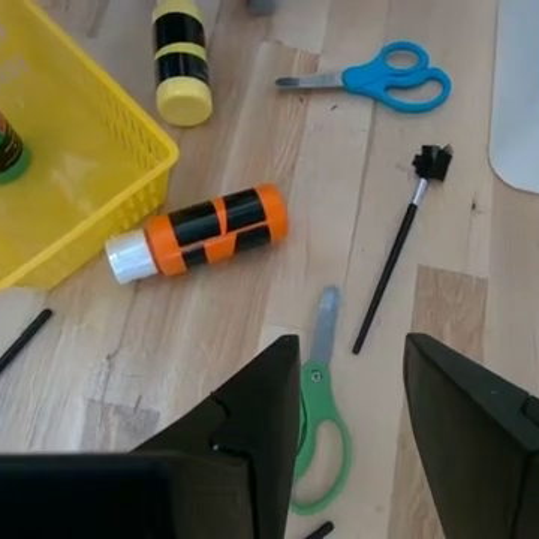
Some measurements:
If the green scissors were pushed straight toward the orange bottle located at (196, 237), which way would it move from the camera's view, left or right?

Left.

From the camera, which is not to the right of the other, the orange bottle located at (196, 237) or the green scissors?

The orange bottle.

